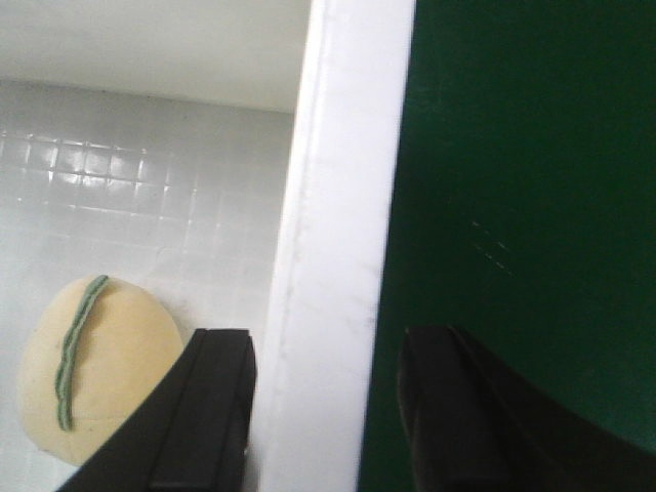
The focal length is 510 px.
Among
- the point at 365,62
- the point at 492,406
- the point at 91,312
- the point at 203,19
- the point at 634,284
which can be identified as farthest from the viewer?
the point at 634,284

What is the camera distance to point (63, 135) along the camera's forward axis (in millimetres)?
319

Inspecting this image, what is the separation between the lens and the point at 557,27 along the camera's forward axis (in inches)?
12.24

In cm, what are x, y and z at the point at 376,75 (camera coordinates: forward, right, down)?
(11.4, 1.1, -3.5)

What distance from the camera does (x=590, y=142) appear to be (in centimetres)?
30.2

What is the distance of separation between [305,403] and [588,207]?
25.4 centimetres

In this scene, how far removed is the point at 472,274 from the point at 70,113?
0.875 ft

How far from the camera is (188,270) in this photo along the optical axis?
1.034ft

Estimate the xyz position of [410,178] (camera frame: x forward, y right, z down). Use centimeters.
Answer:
(30.6, 5.0, -3.1)

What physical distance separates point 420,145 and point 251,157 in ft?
0.343

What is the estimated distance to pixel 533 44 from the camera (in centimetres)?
31.1

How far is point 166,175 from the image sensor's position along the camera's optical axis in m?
0.312

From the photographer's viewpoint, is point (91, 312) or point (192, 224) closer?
point (91, 312)

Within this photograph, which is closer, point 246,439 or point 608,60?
point 246,439

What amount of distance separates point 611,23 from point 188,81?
254 mm

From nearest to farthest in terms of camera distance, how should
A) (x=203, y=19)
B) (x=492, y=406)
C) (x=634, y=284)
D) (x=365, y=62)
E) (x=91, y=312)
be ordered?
(x=492, y=406) → (x=365, y=62) → (x=203, y=19) → (x=91, y=312) → (x=634, y=284)

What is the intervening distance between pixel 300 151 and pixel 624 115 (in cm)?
26.6

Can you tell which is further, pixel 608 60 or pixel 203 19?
pixel 608 60

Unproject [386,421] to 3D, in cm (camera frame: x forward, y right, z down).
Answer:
(29.4, 3.4, 11.1)

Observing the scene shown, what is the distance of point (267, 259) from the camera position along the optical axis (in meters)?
0.319

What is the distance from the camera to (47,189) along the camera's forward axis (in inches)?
12.35

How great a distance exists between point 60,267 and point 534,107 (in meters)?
0.304

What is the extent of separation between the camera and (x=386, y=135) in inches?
4.57
